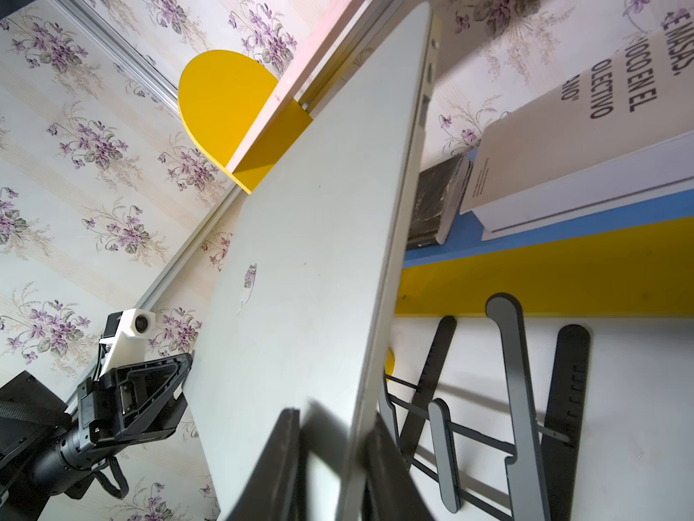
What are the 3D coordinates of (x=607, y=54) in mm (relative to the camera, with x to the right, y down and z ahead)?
(309, -230, 373)

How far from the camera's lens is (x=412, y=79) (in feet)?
0.343

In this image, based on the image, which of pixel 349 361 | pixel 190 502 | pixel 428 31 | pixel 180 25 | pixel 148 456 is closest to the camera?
pixel 349 361

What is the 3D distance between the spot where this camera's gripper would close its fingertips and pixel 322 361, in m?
0.019

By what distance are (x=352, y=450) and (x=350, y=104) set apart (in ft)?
0.458

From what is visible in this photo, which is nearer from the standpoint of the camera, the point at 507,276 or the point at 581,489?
the point at 581,489

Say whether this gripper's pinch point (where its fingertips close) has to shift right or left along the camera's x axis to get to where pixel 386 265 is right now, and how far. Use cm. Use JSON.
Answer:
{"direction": "right", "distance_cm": 1.9}

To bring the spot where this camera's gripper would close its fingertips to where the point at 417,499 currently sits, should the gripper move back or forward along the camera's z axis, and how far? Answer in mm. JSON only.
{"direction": "back", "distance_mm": 39}

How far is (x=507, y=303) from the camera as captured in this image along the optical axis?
0.263 metres

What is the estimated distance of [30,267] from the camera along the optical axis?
53.3 centimetres

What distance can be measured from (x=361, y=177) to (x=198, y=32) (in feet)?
2.233

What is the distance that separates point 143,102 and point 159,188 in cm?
20.3

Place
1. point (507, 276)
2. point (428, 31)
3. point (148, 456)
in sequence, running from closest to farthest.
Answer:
point (428, 31)
point (507, 276)
point (148, 456)

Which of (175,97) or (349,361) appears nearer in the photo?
(349,361)

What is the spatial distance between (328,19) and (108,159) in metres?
0.679

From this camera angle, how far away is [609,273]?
1.195 feet

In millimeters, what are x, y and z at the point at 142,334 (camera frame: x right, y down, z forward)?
(-252, 85, 340)

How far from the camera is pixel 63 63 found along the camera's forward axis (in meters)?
0.595

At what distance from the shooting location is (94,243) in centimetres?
60.1

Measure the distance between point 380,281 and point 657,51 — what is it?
0.356 meters

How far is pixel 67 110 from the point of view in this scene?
1.946 ft

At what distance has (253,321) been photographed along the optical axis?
17.0 cm

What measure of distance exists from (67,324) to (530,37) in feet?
3.011

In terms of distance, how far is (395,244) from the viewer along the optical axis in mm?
89

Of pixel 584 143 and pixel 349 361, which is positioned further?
pixel 584 143

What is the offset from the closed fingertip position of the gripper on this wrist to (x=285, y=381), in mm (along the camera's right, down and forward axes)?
(-17, -6, 17)

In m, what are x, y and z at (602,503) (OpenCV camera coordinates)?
(0.217, 0.194, 0.270)
